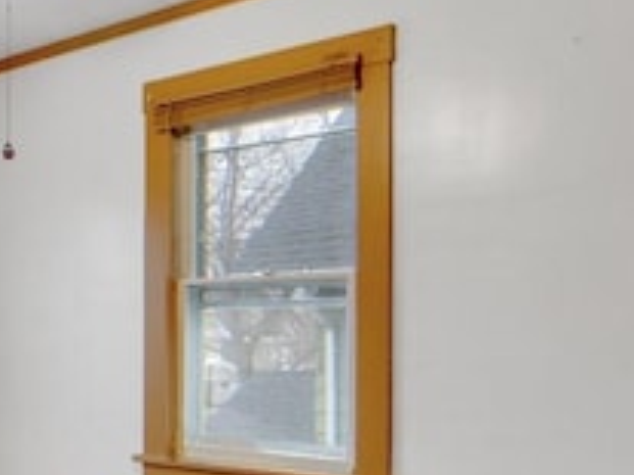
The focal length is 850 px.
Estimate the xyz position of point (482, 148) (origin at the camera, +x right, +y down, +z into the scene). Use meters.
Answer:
(0.52, -0.28, 3.19)

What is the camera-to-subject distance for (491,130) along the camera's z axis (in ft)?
10.4

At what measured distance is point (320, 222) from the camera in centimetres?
346

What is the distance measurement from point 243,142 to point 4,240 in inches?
54.9

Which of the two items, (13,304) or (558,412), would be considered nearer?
(558,412)

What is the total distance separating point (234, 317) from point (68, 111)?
4.38ft

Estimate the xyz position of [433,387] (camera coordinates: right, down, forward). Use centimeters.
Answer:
(38, 54, 315)

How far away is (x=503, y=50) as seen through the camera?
3.19 meters

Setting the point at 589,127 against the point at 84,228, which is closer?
the point at 589,127

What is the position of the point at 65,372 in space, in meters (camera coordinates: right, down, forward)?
(-1.20, 0.64, 3.89)

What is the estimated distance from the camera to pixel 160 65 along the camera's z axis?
380cm

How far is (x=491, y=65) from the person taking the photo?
10.5ft

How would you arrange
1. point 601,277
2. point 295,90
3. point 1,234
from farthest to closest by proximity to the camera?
point 1,234 → point 295,90 → point 601,277

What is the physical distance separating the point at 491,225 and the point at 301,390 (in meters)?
0.93

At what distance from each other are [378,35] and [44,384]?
2.15m

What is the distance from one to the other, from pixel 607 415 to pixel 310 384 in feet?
3.37

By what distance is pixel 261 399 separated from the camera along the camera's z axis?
11.5ft

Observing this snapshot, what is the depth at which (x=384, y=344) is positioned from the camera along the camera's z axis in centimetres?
321

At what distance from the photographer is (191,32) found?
3753 millimetres

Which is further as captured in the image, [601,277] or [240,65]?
[240,65]

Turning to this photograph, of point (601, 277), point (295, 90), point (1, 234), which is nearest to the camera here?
point (601, 277)

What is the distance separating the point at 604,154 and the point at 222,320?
1.51 meters

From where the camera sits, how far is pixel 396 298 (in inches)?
127
